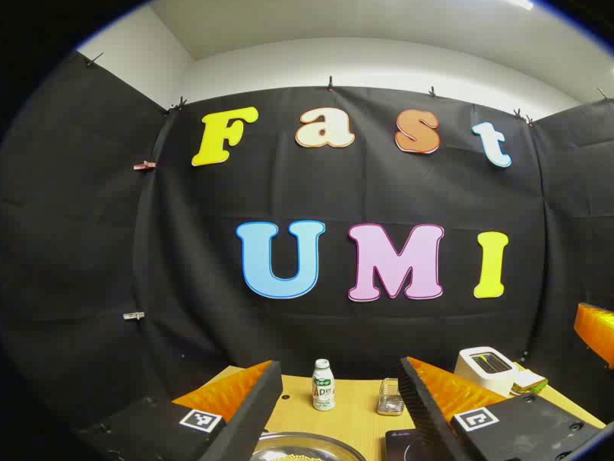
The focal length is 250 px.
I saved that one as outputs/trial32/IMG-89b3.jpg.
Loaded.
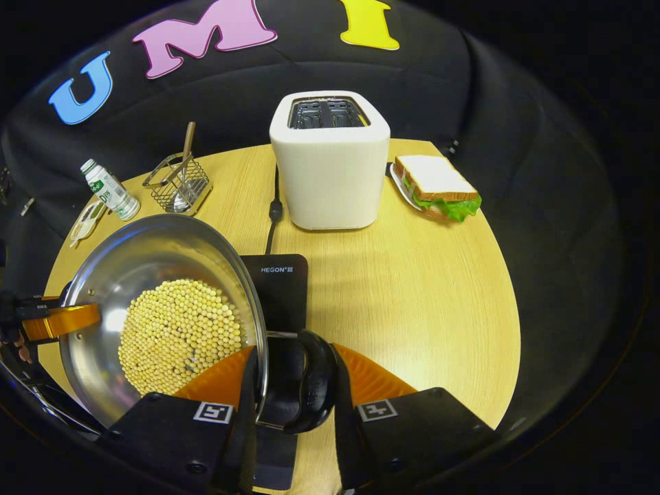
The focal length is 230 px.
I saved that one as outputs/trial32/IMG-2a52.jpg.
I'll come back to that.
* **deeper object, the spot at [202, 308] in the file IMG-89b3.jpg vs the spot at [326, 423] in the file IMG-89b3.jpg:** the spot at [202, 308] in the file IMG-89b3.jpg
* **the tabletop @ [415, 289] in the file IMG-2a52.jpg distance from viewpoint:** 26.0 centimetres
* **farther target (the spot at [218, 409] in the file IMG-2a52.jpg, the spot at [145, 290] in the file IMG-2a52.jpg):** the spot at [145, 290] in the file IMG-2a52.jpg
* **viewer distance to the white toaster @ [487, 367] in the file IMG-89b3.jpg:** 40.1 centimetres
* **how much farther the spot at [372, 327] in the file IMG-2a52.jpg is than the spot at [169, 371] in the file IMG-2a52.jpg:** 9.7 centimetres
